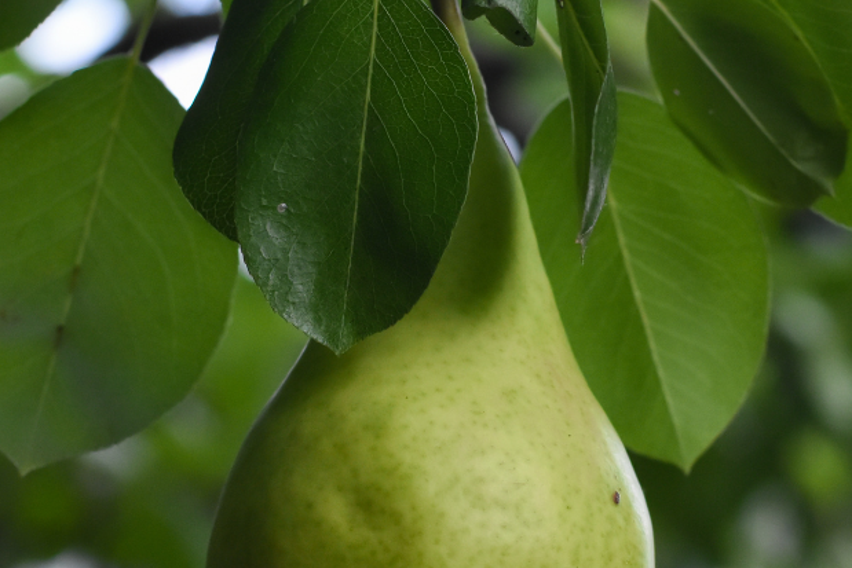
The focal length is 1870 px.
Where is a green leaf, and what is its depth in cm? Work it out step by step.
Pixel: (70, 270)
Edges: (37, 464), (112, 59)
Size in the image = √((112 - 37)² + (464 - 59)²) = 412 px
Actual size ≈ 6.7 cm
Depth = focal length · actual size / size in the image = 1870 · 6.7 / 412 = 30.4 cm
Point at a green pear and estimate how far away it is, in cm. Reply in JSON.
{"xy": [439, 524], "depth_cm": 25.5}
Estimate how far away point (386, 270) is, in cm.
24.9
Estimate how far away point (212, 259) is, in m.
0.308
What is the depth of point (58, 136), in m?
0.307
